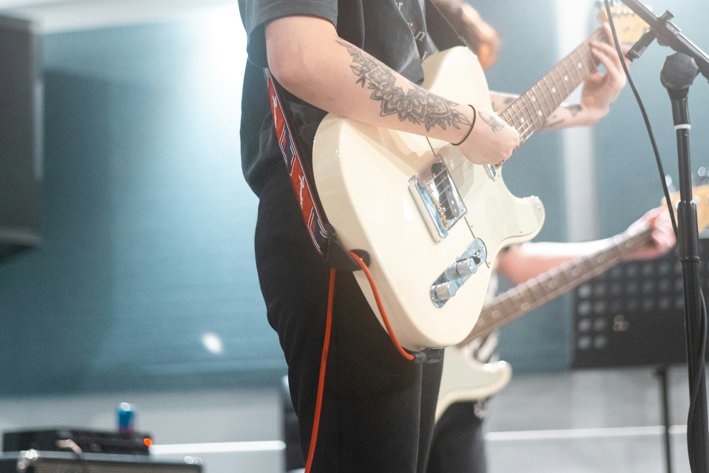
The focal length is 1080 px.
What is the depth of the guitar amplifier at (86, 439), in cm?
268.9
